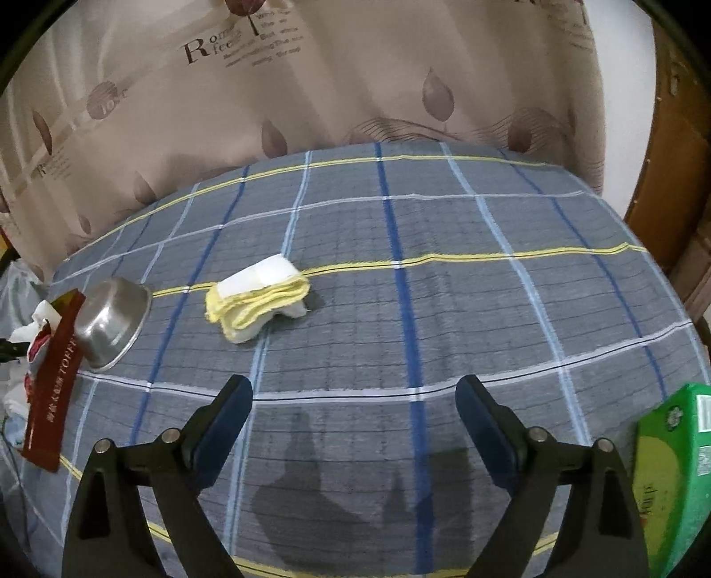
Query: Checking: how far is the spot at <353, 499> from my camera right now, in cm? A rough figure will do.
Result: The distance from the camera to the spot at <353, 499> is 11 cm.
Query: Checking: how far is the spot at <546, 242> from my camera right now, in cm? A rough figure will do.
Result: The distance from the camera to the spot at <546, 242> is 21 cm.
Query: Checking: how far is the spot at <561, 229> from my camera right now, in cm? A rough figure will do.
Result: The distance from the camera to the spot at <561, 229> is 22 cm.
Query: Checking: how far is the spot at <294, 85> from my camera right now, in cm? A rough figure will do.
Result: The distance from the camera to the spot at <294, 85> is 30 cm.
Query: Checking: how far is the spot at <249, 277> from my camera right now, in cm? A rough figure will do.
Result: The distance from the camera to the spot at <249, 277> is 19 cm.
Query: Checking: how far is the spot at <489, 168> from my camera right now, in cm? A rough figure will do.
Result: The distance from the camera to the spot at <489, 168> is 32 cm.
